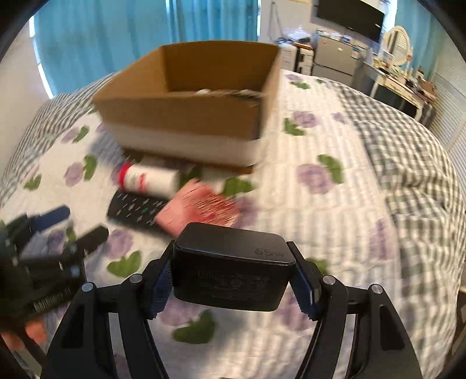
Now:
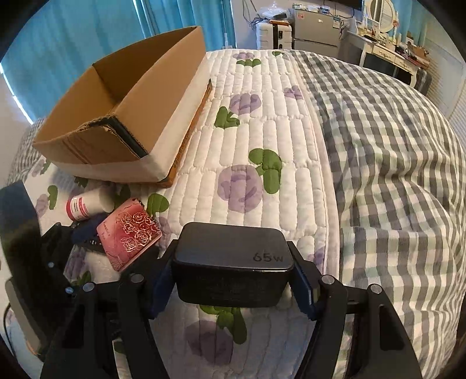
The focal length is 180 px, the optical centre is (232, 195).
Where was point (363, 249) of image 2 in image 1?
[397, 224]
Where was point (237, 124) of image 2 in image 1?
[304, 134]
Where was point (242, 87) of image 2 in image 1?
[299, 105]
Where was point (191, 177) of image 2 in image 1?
[275, 167]
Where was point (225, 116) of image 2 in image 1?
[291, 126]
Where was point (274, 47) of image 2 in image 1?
[295, 69]
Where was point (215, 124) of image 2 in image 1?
[285, 131]
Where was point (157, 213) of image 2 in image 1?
[240, 193]
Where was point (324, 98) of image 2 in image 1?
[361, 126]
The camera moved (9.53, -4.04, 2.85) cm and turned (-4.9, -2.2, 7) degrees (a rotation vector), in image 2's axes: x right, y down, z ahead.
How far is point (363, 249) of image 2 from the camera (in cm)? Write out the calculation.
In image 1: (397, 224)
Lens distortion: too large to triangulate
Estimated depth ≈ 9.9 cm
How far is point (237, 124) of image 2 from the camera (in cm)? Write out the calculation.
In image 1: (304, 134)
Lens distortion: too large to triangulate
Estimated depth ≈ 19.8 cm
